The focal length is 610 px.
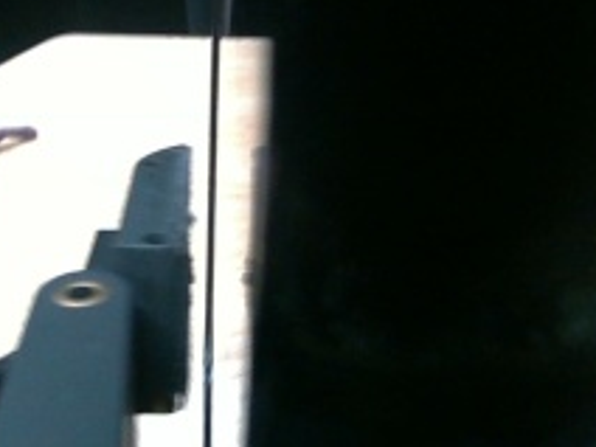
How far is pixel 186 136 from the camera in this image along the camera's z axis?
415 mm

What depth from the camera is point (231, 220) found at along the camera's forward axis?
12.89 inches

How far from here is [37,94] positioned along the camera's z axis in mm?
507

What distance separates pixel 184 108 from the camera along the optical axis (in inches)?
17.86

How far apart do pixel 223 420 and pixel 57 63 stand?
46.7 cm

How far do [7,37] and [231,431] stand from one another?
1.279 m

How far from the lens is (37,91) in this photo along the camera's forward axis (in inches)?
20.32

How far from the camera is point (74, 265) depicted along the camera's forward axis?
30.5 centimetres

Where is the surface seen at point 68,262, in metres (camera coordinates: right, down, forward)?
(-0.120, 0.021, 0.309)

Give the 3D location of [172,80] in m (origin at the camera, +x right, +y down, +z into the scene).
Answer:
(-0.106, -0.121, 0.502)

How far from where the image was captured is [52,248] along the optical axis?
0.319 metres

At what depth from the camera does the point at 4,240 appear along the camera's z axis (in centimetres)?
32.9

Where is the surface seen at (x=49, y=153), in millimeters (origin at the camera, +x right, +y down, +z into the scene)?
(-177, -50, 413)

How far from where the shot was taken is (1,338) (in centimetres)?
26.6
